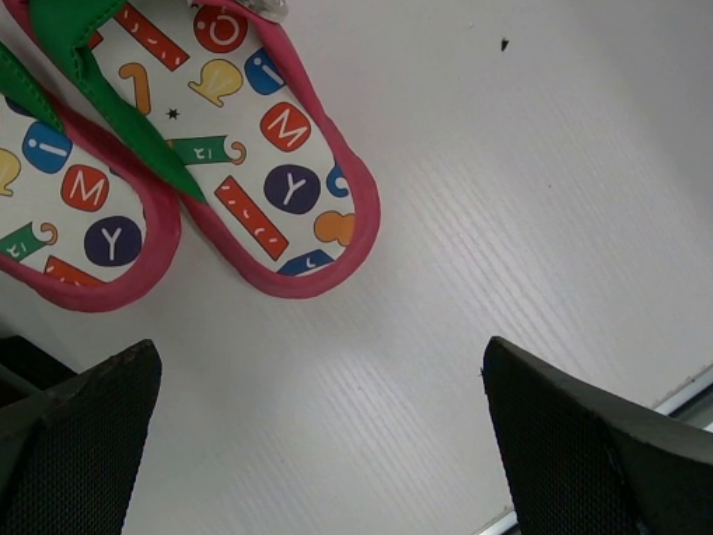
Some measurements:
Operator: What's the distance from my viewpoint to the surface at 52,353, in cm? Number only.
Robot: 28.2
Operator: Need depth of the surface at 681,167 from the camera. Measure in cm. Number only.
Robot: 32.8
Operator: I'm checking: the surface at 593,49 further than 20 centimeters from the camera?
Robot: Yes
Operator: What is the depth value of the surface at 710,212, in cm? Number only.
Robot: 33.1
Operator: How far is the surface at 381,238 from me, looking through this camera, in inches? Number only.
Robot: 12.0
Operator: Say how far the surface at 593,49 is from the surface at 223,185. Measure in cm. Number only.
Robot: 22.4
